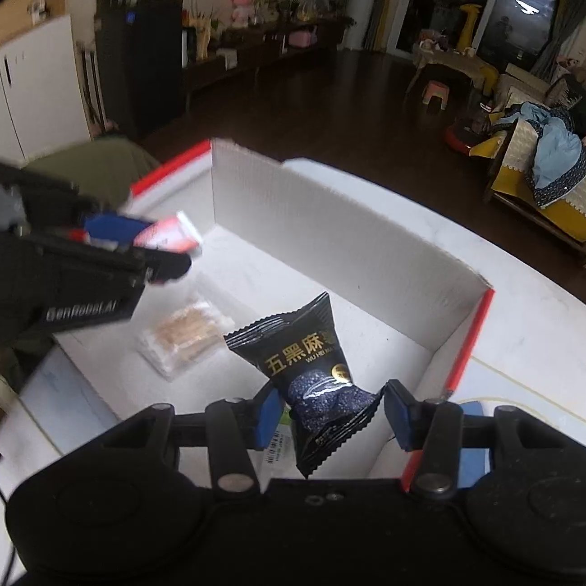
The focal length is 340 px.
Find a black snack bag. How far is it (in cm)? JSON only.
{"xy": [296, 349], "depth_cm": 13.3}
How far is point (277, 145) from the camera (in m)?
1.640
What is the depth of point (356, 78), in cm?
248.3
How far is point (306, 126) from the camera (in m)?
1.807
